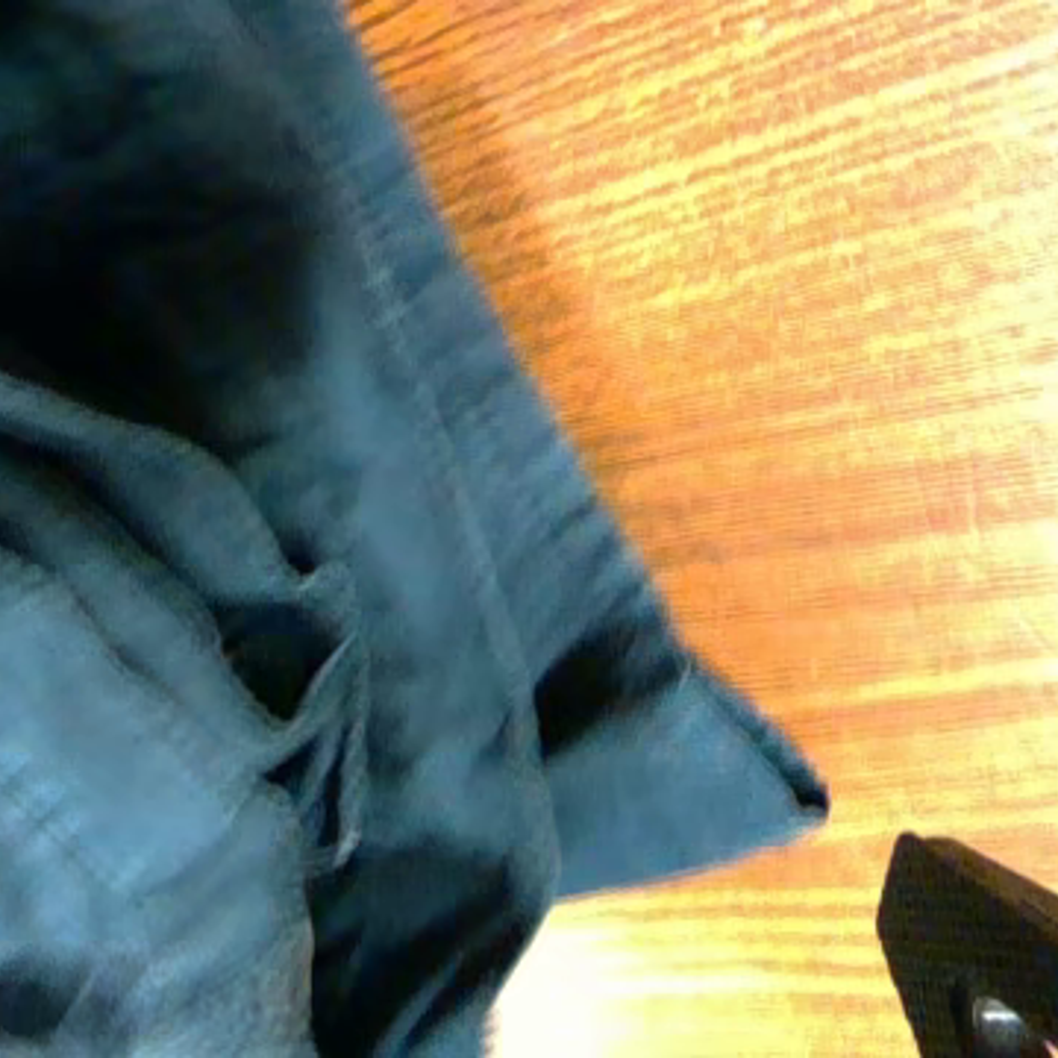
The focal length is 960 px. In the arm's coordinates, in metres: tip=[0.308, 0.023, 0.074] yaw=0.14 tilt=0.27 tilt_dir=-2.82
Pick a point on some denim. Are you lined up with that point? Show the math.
Denim: at (66, 533)
Going straight down, the gripper lands at: (573, 514)
Offset right in the image ≈ -0.082 m
Offset up in the image ≈ -0.002 m
Image right, in the arm's axes = (cos(yaw), sin(yaw)) = (cos(0.14), sin(0.14)) = (0.990, 0.140)
Image up, in the arm's axes = (-sin(yaw), cos(yaw)) = (-0.140, 0.990)
Move = offset right × image right + offset up × image up = -0.082 × (0.990, 0.140) + (-0.002) × (-0.140, 0.990) = (-0.081, -0.013) m
Goal = tip + move = (0.308, 0.023) + (-0.081, -0.013) = (0.227, 0.010) m
Distance to move = √((-0.081)² + (-0.013)²) = 0.082 m
Lined up (within 0.02 m)? 0.082 ≥ 0.02, so no
